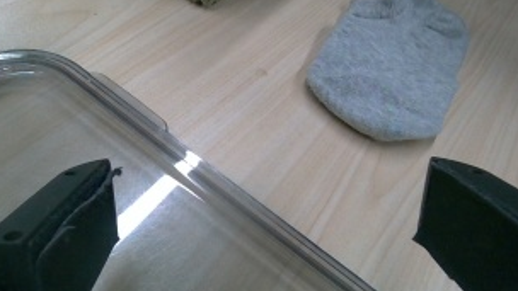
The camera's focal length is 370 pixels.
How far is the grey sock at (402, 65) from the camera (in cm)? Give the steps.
True size ≈ 7.9 cm
Edges: (338, 22), (451, 98)
Size in pixels = sqrt((451 - 338)^2 + (98 - 22)^2) = 136 px
Distance = focal length * true size / size in pixels = 370 * 7.9 / 136 = 21.5 cm
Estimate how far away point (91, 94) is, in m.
0.158
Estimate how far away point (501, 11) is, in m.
0.287
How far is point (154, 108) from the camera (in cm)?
16.3
